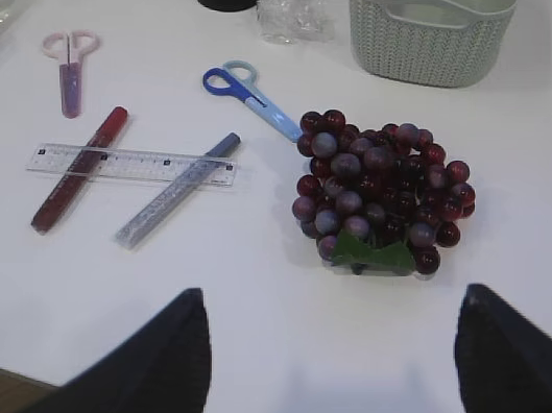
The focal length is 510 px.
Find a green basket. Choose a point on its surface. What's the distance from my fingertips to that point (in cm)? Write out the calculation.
Where the fingertips would meet: pixel (331, 300), depth ≈ 12.1 cm
Green basket: pixel (433, 15), depth ≈ 45.4 cm
Forward = object depth − fingertip depth = 45.4 − 12.1 = 33.3 cm
Right of the fingertips ≈ 8.7 cm
Down from the fingertips ≈ -18.3 cm
Straight-line distance = √(forward² + right² + down²) = √(33.3² + 8.7² + (-18.3)²) = 39.0 cm
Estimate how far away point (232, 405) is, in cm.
31.7
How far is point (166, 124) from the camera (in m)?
0.459
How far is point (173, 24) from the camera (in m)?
0.548
